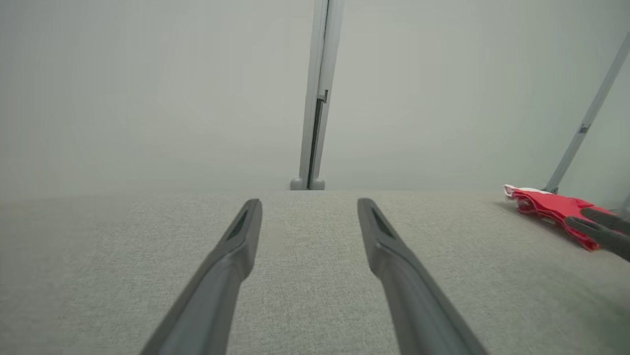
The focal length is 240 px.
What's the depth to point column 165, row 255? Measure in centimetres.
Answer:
I'd say 23.9 cm.
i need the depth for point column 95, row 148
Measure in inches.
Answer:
Somewhere near 23.2 in.
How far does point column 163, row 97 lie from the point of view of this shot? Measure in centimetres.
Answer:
57.5 cm, roughly.
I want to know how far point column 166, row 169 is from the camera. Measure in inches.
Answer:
About 25.9 in.
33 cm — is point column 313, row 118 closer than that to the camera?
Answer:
No.
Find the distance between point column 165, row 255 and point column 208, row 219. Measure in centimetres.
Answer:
It comes to 7.4 cm.
